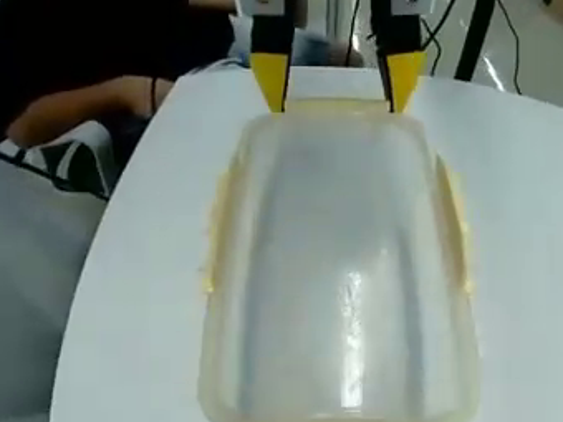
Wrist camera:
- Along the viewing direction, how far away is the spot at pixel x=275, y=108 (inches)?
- 8 inches.
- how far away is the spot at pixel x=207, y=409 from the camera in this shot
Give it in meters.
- 0.18 meters.
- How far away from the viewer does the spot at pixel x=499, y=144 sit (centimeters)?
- 31 centimeters.
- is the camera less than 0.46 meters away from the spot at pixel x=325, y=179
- Yep.
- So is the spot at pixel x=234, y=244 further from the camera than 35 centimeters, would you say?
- Nope.
